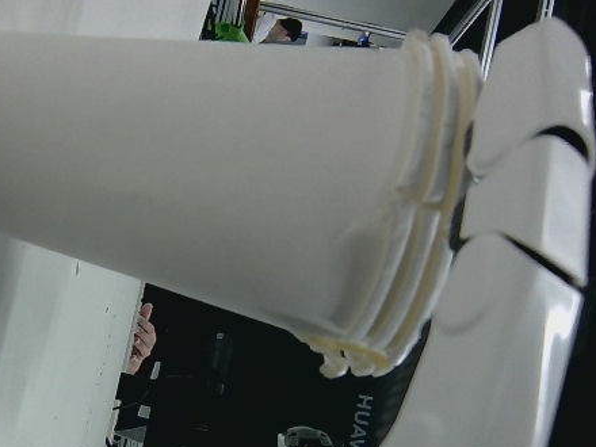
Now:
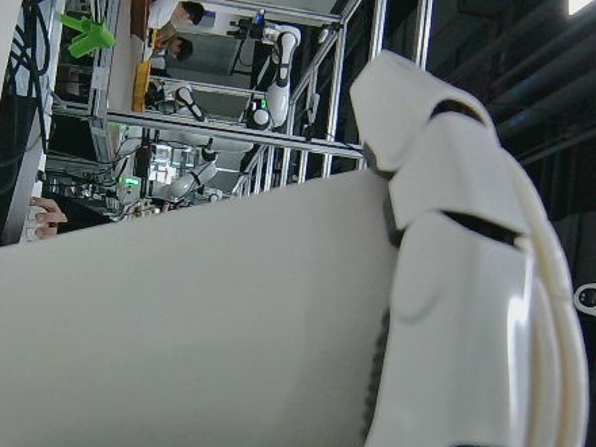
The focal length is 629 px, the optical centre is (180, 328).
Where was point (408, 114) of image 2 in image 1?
moved
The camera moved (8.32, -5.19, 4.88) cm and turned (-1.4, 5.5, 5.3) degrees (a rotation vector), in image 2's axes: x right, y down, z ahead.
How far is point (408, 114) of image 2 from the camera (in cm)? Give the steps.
Same point in image 1: it moved, so can't triangulate
Estimated depth ≈ 9.9 cm
